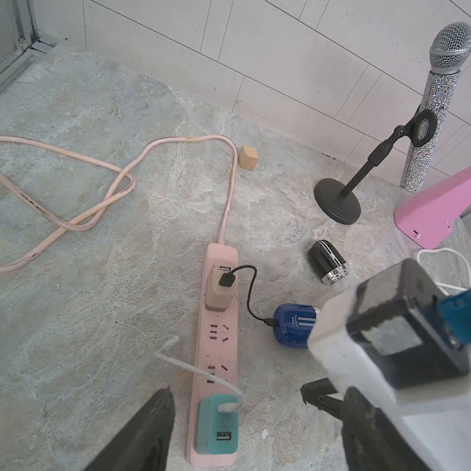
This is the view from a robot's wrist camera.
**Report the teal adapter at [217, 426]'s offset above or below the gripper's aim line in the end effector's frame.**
down: 143 millimetres

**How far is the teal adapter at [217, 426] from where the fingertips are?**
165 millimetres

